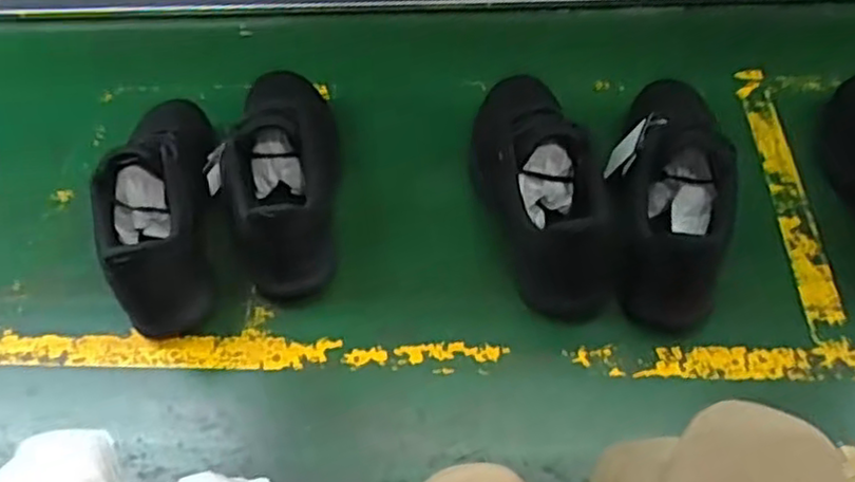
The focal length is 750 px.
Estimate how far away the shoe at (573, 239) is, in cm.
86.0
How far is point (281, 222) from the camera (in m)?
0.840
